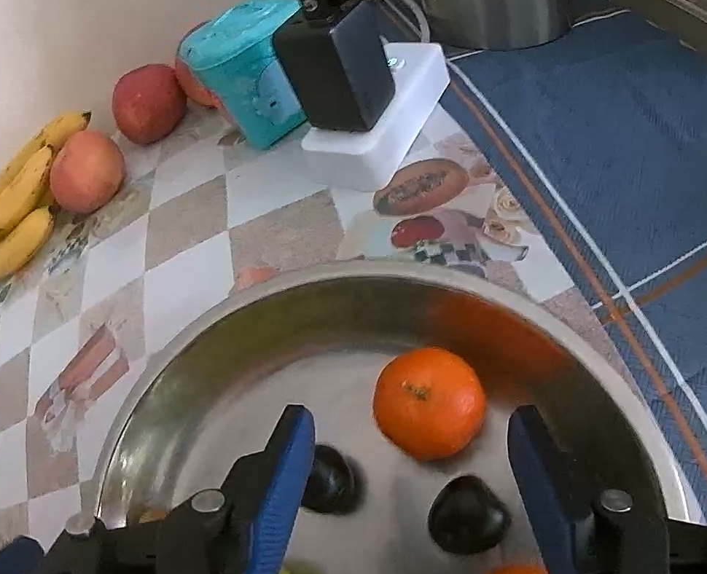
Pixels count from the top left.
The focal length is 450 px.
Ranking pixel (109, 205) and pixel (608, 393) by depth, the farther comes out as pixel (109, 205).
distance from pixel (237, 182) to pixel (189, 207) is roughly 39 mm
Looking through the camera, pixel (237, 182) is about 290 mm away.
Checking pixel (189, 207) against pixel (92, 369), the farther from the camera turns out to be pixel (189, 207).
In this image, the depth of pixel (431, 136) is roughly 255 mm.
